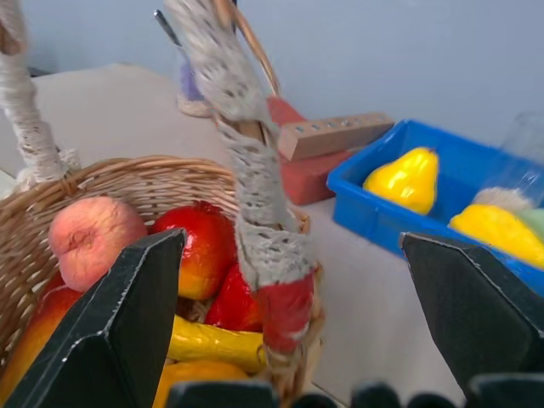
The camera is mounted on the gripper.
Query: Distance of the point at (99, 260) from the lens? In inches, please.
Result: 7.7
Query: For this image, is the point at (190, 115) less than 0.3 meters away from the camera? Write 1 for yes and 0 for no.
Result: 0
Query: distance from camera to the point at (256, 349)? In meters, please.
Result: 0.204
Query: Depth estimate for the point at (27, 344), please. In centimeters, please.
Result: 19.0
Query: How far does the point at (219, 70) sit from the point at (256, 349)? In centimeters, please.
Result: 17.3
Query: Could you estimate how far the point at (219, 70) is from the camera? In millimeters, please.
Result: 81
